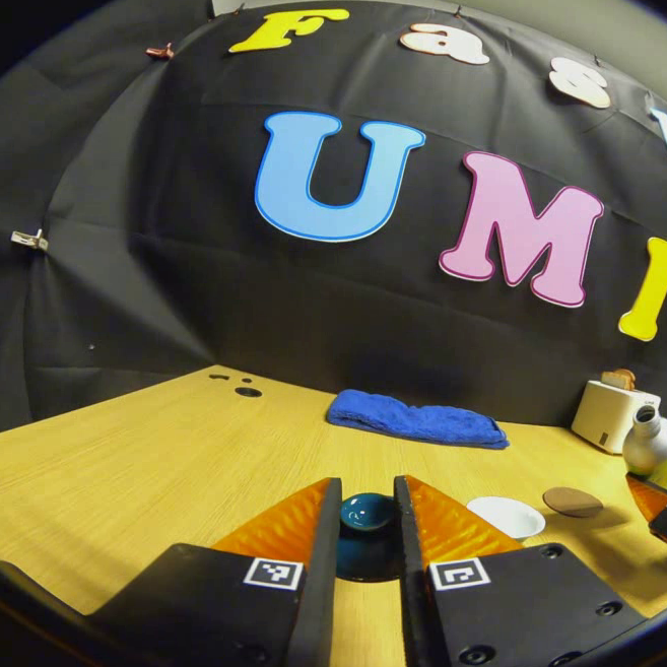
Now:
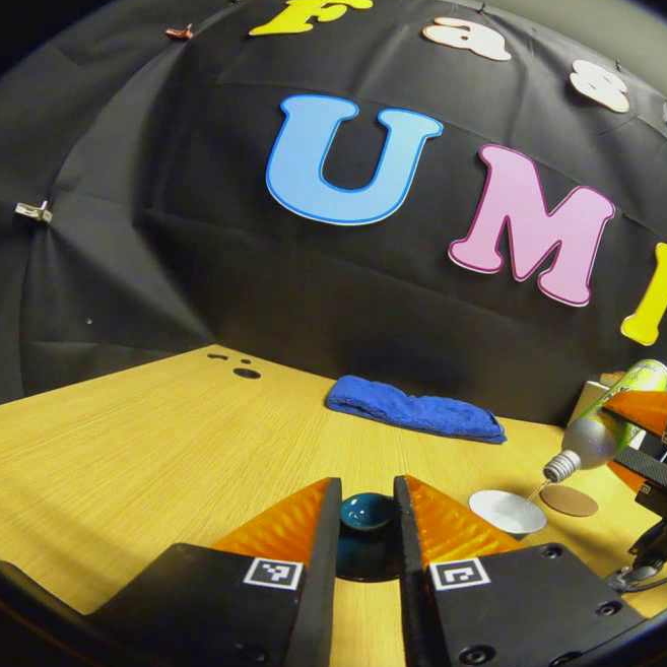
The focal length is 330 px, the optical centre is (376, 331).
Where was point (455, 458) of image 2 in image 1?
[457, 465]
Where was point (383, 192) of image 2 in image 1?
[370, 206]
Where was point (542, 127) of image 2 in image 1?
[525, 129]
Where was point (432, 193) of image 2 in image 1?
[419, 204]
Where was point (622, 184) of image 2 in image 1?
[609, 180]
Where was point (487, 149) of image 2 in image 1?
[471, 156]
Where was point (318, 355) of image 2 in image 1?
[318, 371]
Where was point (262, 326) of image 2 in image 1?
[261, 344]
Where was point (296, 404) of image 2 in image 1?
[298, 420]
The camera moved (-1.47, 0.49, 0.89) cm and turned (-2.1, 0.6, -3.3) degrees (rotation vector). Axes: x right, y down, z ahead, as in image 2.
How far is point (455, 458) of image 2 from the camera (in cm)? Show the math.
Same point in image 1: (457, 465)
Lens distortion: too large to triangulate
Depth by eye ≈ 46.7 cm
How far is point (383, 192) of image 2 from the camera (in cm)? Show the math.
Same point in image 1: (370, 206)
Lens distortion: too large to triangulate
Depth by eye ≈ 60.6 cm
